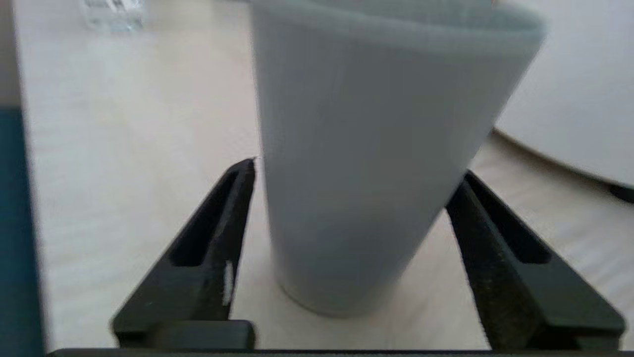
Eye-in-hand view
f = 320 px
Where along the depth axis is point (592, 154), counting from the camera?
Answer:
approx. 8.8 inches
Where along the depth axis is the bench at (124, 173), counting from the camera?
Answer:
approx. 7.9 inches
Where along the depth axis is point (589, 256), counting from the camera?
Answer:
approx. 7.1 inches
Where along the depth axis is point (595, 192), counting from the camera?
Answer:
approx. 9.2 inches
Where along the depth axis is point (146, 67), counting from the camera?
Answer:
approx. 13.1 inches
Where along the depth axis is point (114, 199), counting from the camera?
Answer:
approx. 7.2 inches
